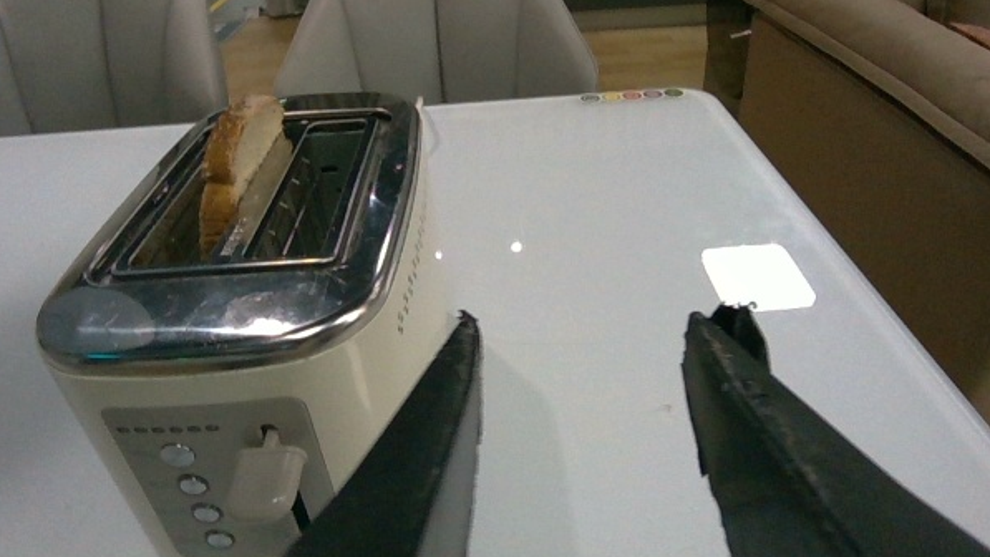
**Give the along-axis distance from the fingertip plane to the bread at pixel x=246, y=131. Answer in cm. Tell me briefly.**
About 23.5 centimetres, forward only.

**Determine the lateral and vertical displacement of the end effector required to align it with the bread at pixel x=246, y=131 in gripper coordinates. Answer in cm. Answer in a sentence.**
The gripper should go 14.3 centimetres to the left and 8.1 centimetres down.

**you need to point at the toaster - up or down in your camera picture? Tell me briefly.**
Camera frame says down.

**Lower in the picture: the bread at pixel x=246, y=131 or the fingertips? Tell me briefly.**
The fingertips are lower in the picture.

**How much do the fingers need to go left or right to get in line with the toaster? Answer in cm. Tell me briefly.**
About 11.3 centimetres to the left, I think.

